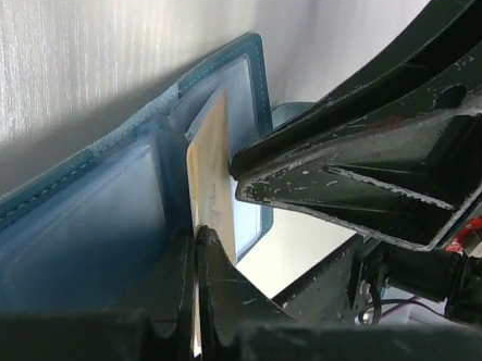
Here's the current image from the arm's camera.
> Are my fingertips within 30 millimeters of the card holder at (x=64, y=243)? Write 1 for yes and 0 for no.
0
